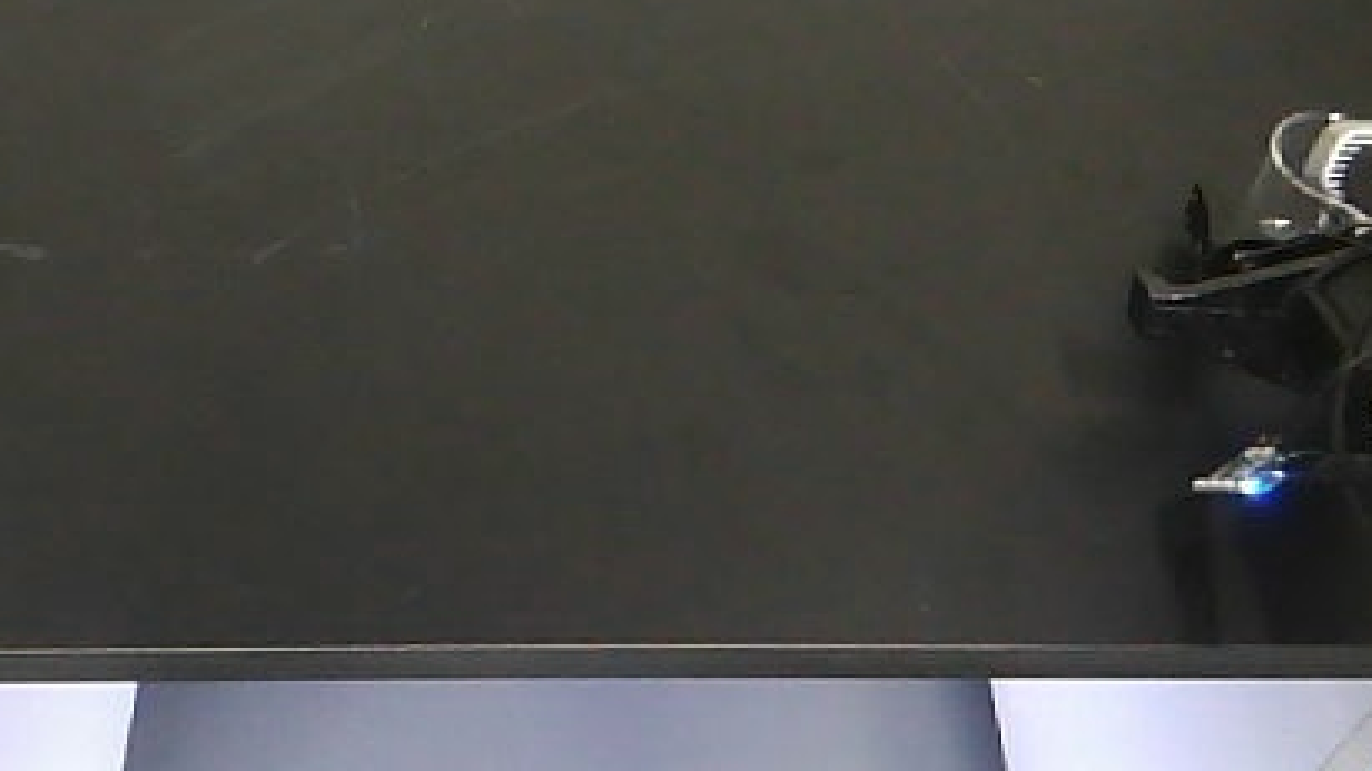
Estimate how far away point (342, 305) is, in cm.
64.8
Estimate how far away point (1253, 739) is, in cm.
82.7
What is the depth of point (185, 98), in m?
0.717
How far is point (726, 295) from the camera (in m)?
0.653
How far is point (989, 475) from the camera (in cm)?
60.1
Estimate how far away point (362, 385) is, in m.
0.620
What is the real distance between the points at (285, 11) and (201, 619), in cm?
30.7
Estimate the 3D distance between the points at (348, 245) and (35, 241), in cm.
12.7
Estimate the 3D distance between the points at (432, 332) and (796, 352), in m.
0.141
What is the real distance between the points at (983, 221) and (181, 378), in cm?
32.6
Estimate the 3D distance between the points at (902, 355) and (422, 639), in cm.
21.1
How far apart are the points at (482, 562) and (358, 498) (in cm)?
5.3
